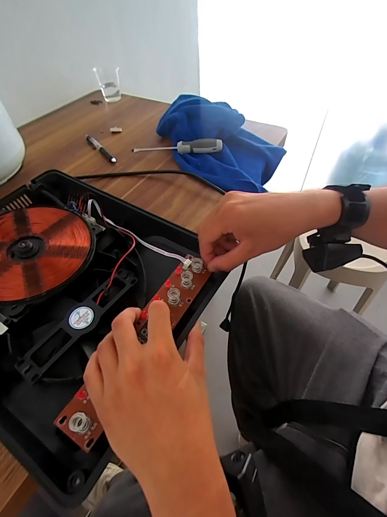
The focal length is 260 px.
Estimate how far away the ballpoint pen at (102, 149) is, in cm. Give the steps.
Opposite edges: (86, 135), (115, 163)
Actual size across the view ≈ 8.9 cm
Size in the image = sqrt((115 - 86)^2 + (163 - 135)^2) = 40 px
Distance from the camera = focal length * actual size / size in the image = 260 * 8.9 / 40 = 57.9 cm
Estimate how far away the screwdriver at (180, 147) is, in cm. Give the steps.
Opposite edges: (133, 148), (223, 146)
Actual size across the view ≈ 18.2 cm
Size in the image = sqrt((223 - 133)^2 + (148 - 146)^2) = 90 px
Distance from the camera = focal length * actual size / size in the image = 260 * 18.2 / 90 = 52.6 cm
